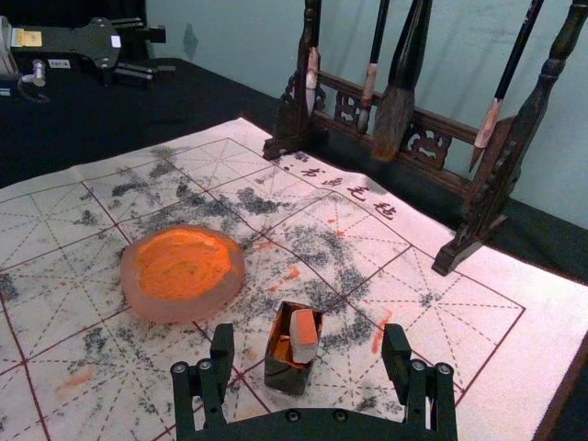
Measured from the camera, the surface at [318, 150] is 0.48 m away.
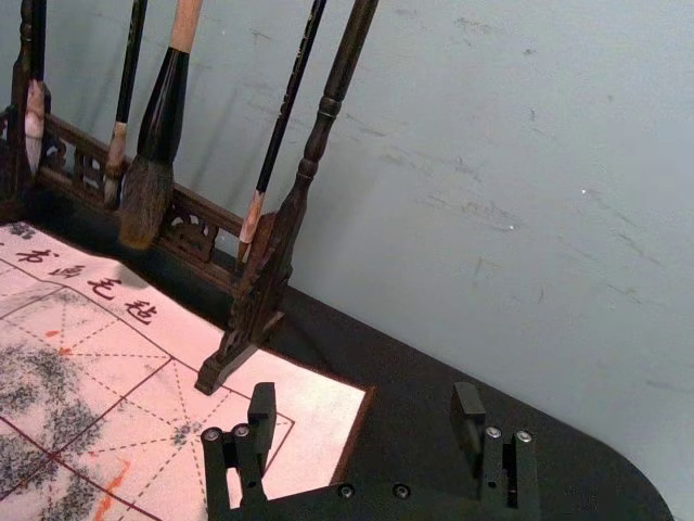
Measured from the camera, the surface at [412, 399] is 0.36 m away.
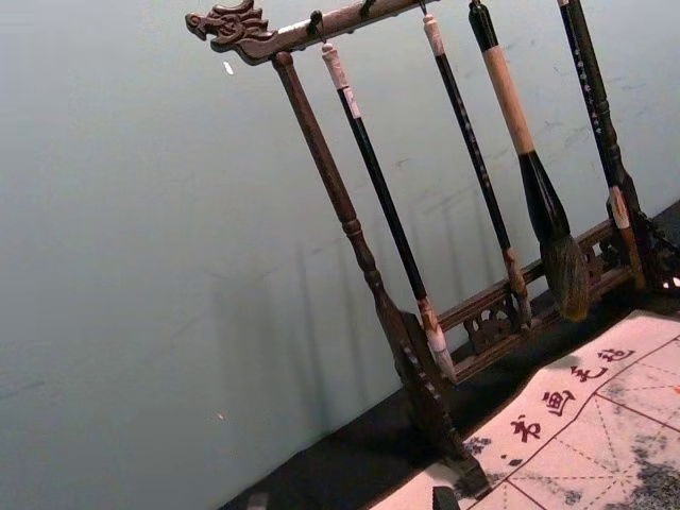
Measured from the camera, the surface at [393, 135] is 0.38 m away.
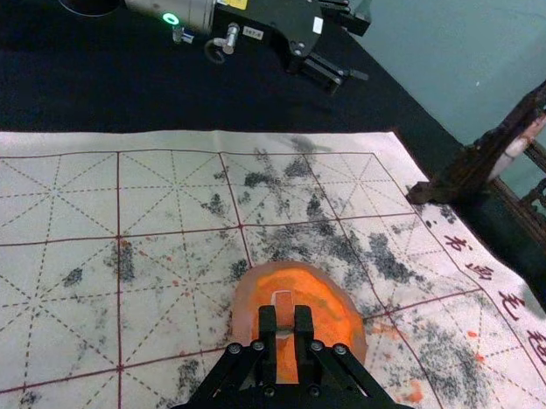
Measured from the camera, the surface at [42, 197] is 0.27 m away.
